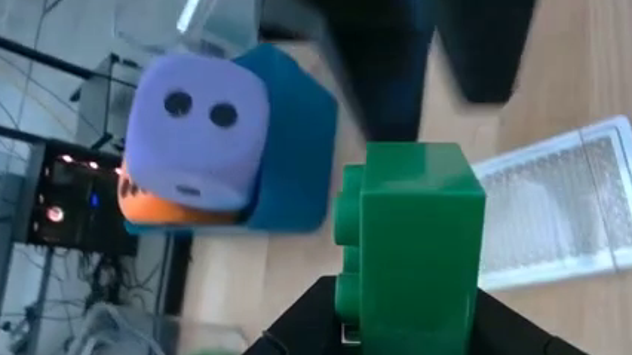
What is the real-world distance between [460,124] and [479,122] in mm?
13

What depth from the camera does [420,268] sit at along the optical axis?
0.247 ft

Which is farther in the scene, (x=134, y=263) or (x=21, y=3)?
(x=21, y=3)

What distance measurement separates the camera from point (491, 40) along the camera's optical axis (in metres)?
0.098

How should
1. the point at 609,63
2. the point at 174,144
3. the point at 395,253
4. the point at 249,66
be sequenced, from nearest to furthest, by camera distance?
the point at 395,253 < the point at 609,63 < the point at 174,144 < the point at 249,66

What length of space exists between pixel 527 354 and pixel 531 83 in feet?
0.744

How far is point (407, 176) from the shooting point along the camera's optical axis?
7.9 centimetres

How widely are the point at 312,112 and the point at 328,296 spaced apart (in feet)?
0.835

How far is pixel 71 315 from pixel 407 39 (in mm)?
3207

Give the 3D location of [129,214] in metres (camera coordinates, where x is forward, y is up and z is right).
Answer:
(0.388, -0.030, -0.146)

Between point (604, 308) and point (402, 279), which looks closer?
point (402, 279)

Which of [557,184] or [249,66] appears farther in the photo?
[249,66]

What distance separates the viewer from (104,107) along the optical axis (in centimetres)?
300.2

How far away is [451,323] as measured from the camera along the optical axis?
0.077 metres

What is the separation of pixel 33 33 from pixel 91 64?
3.715ft

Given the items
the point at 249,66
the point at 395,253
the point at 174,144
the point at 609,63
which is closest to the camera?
the point at 395,253

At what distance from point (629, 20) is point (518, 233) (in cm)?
11.8

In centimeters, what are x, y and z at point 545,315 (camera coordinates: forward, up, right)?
(22.3, -6.7, 11.2)

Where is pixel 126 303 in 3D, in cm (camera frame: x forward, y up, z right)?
(249.9, -65.3, -97.0)

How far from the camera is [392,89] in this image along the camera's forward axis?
0.153 meters

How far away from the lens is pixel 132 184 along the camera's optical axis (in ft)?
1.262

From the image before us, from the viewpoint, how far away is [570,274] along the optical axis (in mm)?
218

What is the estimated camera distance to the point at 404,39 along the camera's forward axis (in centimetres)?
16.1
